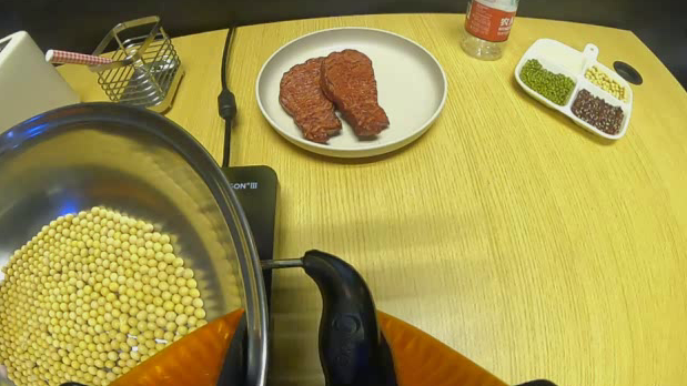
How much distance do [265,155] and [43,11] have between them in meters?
0.47

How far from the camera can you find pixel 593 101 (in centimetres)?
35.6

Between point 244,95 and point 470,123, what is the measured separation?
0.26 m

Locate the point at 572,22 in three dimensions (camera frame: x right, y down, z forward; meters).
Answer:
(0.426, -0.329, 0.474)

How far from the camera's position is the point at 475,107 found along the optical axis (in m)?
0.38

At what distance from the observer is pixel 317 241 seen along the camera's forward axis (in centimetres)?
30.8

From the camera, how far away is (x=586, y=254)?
0.907 ft

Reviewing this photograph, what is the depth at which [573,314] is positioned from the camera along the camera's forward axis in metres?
0.25

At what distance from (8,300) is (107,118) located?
177 millimetres

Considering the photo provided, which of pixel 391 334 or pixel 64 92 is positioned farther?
pixel 64 92

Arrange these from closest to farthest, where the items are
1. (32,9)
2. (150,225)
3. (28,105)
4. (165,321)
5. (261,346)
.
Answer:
(261,346) → (165,321) → (150,225) → (28,105) → (32,9)

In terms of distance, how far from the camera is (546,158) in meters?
0.34

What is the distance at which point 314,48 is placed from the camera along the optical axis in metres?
0.41

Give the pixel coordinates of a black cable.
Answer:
(228, 84)

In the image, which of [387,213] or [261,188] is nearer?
[261,188]

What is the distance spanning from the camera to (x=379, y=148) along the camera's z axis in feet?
1.04

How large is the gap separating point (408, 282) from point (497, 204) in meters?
0.12

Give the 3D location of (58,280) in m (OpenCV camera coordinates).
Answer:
(-0.186, 0.071, 0.175)
